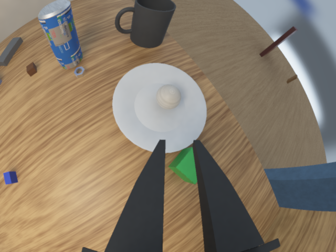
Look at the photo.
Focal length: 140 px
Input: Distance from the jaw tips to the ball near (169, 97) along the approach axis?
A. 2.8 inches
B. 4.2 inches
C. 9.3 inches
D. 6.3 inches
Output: B
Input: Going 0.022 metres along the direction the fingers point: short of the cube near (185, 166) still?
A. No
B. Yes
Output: B
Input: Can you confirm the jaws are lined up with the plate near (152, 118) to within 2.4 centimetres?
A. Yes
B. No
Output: B
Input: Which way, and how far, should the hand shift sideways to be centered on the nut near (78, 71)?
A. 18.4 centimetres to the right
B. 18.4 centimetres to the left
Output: B
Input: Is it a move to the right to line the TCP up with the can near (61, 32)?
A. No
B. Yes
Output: A
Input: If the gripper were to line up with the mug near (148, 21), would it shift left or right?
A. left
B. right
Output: A
